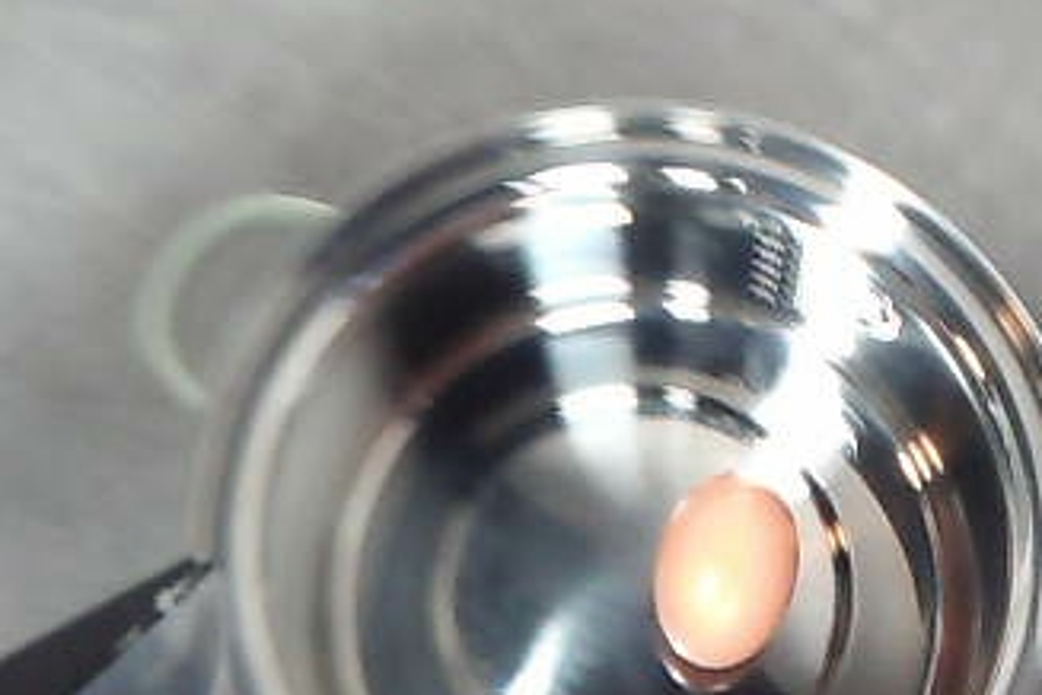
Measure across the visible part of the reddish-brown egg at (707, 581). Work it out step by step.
Physical size ≈ 4.0 cm
Endpoints: (654, 581), (795, 581)
Size in the image = 795 − 654 = 141 px
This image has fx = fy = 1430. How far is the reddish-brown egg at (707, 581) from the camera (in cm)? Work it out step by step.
Depth = focal length × physical size ÷ size in the image = 1430 × 4.0 ÷ 141 = 40.6 cm
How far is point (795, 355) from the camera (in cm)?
43.2
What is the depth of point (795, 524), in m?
0.426
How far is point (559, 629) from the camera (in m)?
0.451
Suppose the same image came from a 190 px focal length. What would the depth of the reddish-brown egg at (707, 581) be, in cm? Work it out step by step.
Depth = focal length × physical size ÷ size in the image = 190 × 4.0 ÷ 141 = 5.4 cm
